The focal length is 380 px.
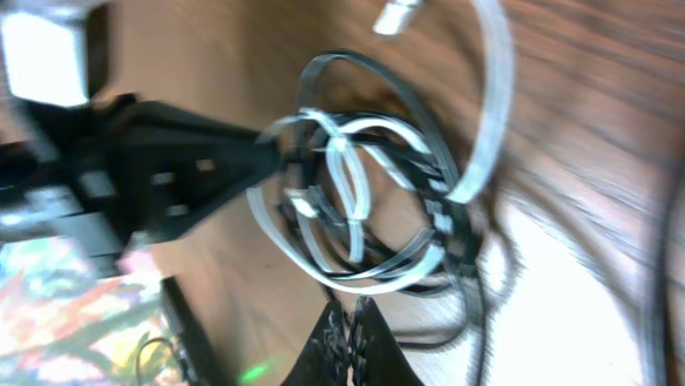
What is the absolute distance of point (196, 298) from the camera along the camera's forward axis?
0.508 m

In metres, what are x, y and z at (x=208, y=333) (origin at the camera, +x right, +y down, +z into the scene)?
(-0.178, 0.186, 0.499)

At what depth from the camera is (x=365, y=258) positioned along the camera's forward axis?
21.6 centimetres

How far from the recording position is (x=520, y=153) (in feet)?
0.457

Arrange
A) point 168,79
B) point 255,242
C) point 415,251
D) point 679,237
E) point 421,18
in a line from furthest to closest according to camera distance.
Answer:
point 168,79 → point 255,242 → point 415,251 → point 421,18 → point 679,237

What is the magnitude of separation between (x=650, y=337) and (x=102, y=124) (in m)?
0.251

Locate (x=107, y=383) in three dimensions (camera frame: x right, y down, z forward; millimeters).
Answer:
(-704, 568, 1117)

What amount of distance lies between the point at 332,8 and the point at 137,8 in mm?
389

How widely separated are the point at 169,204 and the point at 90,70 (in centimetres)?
7.3

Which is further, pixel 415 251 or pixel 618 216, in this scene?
pixel 415 251

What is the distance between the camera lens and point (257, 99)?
0.917 ft

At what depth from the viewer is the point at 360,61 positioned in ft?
0.631

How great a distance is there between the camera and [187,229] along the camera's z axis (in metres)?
0.211

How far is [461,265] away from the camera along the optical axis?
16.8 centimetres

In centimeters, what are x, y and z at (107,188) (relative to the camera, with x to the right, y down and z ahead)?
(-11.1, -0.2, 17.8)

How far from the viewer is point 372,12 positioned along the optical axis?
0.181m

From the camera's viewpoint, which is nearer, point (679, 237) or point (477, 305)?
point (679, 237)

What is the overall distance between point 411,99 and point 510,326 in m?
0.106

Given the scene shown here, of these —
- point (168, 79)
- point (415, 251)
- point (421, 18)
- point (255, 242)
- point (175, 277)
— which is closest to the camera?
point (421, 18)

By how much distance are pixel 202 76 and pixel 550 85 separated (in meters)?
0.308

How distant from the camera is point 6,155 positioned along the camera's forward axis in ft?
0.650

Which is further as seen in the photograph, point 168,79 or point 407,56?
point 168,79

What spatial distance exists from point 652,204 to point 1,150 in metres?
0.292
